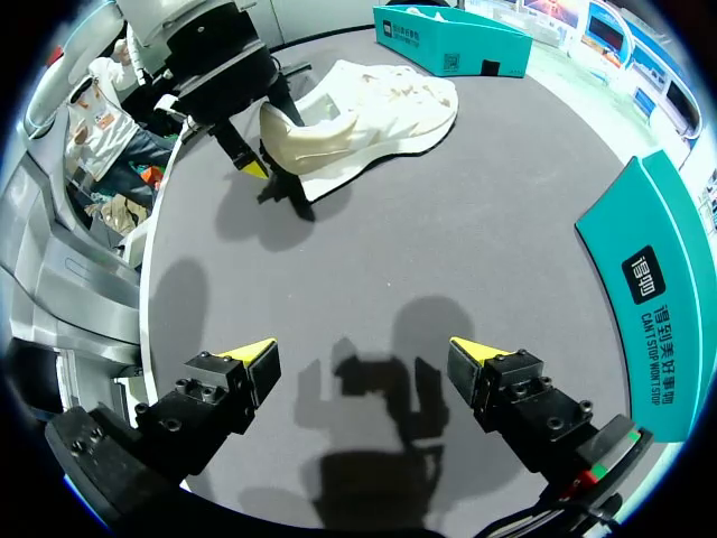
Operator: Tell me if the spot at x=187, y=172 is farther away than the white shoe at x=374, y=105.
Robot: Yes.
Operator: Tell me if the spot at x=353, y=379 is farther away than the spot at x=320, y=304.
Robot: No.
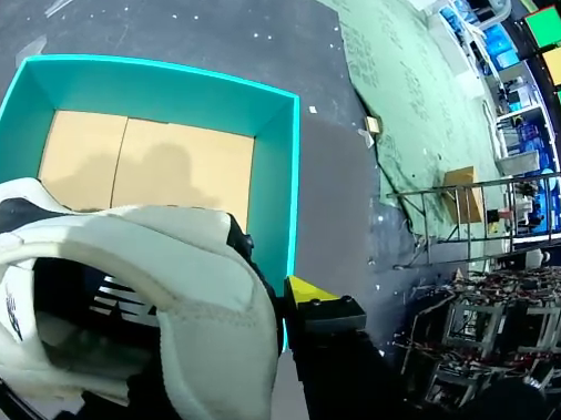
Operator: Tell me if the spot at x=461, y=197 is farther away than the spot at x=436, y=358.
Robot: Yes.
Operator: Tell me if the spot at x=303, y=151 is farther away than the spot at x=409, y=127.
Robot: No.
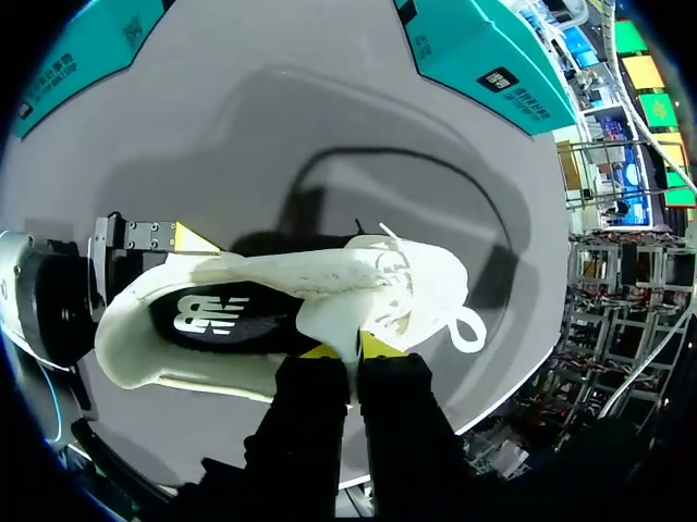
Operator: Tell me if the spot at x=240, y=313 is farther away than the spot at x=282, y=91.
Robot: No.
Operator: Tell me if the spot at x=498, y=337 is farther away than the spot at x=241, y=76.
Robot: Yes.
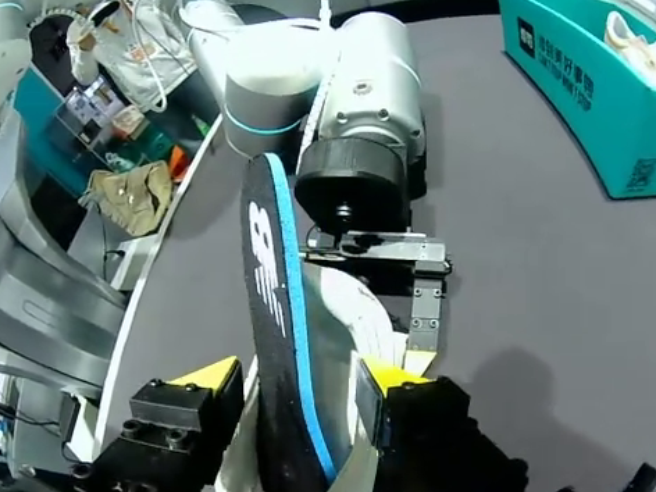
Operator: Tell me if the spot at x=234, y=248 is farther away than the spot at x=93, y=136.
Robot: No.
Operator: Tell me if the spot at x=416, y=313 is farther away than the spot at x=88, y=241.
Robot: No.
